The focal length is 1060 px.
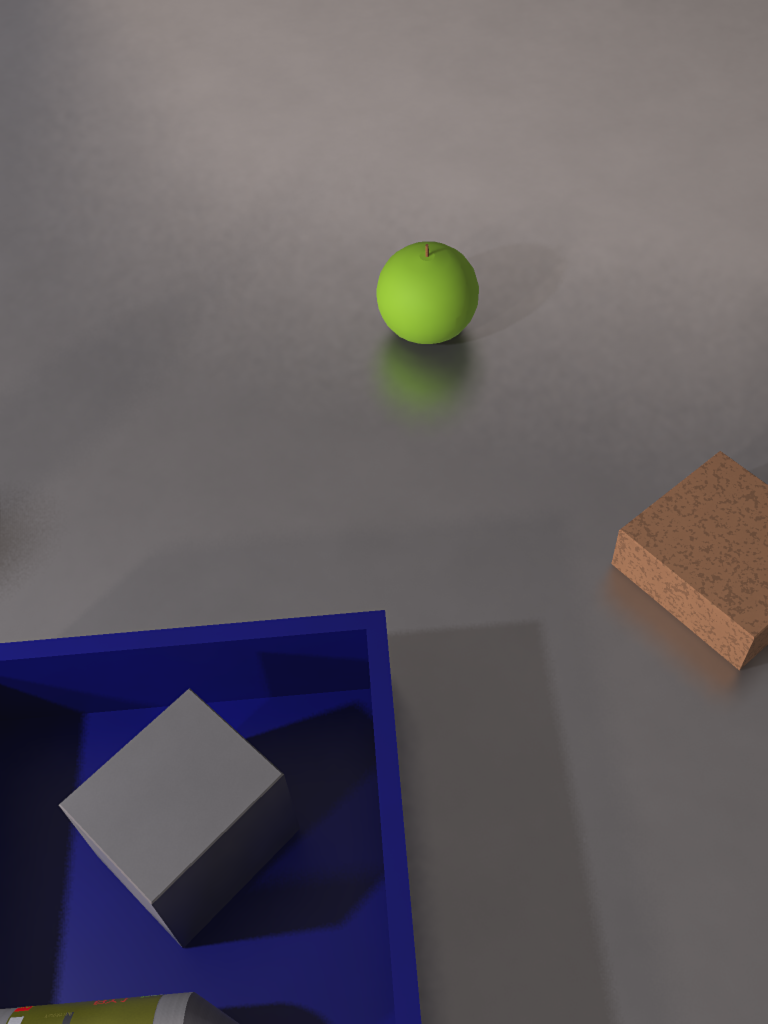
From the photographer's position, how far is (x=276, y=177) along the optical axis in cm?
97.8

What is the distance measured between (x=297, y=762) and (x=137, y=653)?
0.378ft

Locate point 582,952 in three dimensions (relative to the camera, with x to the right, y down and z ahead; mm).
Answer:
(105, 233, 563)

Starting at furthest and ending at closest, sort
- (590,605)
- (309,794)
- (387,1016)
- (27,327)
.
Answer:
(27,327)
(590,605)
(309,794)
(387,1016)

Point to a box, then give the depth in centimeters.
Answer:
(185, 815), 53.2 centimeters

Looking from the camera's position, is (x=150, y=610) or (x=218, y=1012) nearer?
(x=218, y=1012)

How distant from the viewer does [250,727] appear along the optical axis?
64.6cm

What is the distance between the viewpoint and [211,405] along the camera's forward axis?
2.659 feet

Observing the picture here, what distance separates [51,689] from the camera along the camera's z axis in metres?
0.629

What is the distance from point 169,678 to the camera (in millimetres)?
629

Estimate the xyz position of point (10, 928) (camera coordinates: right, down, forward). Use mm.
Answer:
(-204, 227, 580)

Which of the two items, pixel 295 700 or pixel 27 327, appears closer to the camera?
pixel 295 700

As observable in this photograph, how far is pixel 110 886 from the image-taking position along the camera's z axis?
1.940ft

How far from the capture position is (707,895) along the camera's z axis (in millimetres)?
577

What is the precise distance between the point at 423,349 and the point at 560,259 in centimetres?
15.5

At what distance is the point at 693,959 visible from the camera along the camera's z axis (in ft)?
1.831

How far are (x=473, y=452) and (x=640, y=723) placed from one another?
233 millimetres

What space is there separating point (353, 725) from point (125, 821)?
0.523 ft
